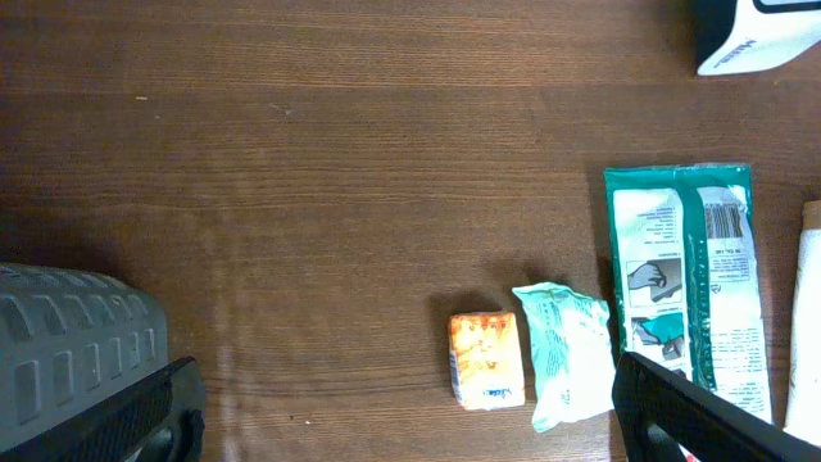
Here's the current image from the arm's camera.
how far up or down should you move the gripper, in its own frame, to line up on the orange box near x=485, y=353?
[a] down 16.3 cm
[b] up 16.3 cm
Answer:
a
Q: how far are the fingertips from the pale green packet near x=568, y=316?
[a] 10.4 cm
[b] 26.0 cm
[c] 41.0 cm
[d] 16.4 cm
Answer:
b
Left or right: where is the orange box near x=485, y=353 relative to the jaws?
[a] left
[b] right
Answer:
b
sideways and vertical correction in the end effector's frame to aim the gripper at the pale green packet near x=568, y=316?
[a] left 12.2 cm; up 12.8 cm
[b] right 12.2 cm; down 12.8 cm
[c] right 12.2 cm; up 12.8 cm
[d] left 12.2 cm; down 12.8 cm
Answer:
b
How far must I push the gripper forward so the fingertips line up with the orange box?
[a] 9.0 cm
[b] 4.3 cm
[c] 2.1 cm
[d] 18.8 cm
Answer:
d
